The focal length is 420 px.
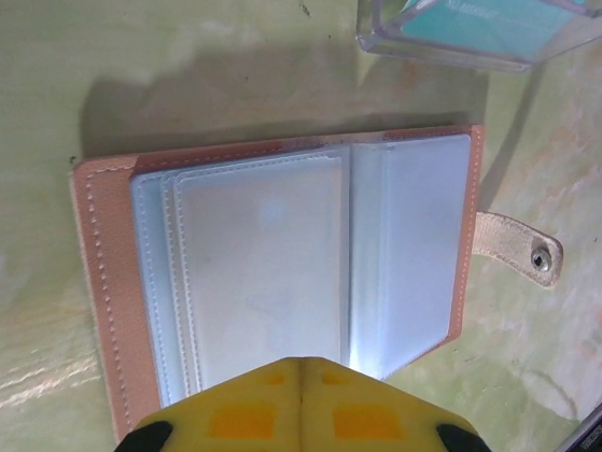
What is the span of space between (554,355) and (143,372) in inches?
12.26

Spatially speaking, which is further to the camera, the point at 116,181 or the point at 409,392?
the point at 409,392

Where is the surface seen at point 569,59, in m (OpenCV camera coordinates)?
(0.144, -0.089, 0.225)

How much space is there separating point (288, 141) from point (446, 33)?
0.074 meters

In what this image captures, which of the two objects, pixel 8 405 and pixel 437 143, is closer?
pixel 8 405

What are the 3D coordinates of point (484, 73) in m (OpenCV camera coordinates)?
(0.080, -0.067, 0.184)

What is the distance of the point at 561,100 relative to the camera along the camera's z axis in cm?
22.9

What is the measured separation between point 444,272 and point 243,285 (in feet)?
0.311

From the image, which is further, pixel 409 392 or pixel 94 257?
pixel 409 392

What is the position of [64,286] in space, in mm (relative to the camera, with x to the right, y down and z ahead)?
(-60, 15, 105)

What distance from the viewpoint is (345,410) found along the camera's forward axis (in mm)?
70

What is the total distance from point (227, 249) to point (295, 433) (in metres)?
0.063

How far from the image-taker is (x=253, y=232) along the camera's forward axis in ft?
0.394

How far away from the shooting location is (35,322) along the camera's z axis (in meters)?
0.103

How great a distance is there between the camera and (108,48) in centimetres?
9.8

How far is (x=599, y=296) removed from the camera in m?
0.344

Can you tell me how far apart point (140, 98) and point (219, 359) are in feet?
0.248

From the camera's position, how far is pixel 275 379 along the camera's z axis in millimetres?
80

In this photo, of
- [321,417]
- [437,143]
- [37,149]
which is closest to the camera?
[321,417]

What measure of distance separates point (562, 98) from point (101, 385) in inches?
10.05

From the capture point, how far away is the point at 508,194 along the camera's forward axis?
0.724ft

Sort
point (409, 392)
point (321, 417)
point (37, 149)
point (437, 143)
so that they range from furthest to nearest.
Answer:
1. point (409, 392)
2. point (437, 143)
3. point (37, 149)
4. point (321, 417)

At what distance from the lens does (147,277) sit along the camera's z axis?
108 millimetres
